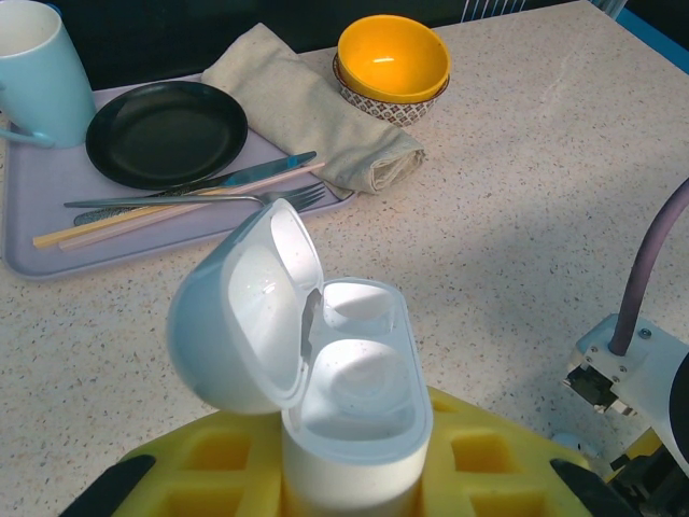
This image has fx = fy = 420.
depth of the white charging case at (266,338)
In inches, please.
2.6 inches.

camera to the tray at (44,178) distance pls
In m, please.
0.382 meters.

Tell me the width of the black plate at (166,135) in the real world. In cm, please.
14.9 centimeters.

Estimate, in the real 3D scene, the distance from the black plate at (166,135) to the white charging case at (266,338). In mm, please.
407 millimeters.

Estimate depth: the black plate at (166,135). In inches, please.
16.3 inches.

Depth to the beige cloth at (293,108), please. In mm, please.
428 millimeters.

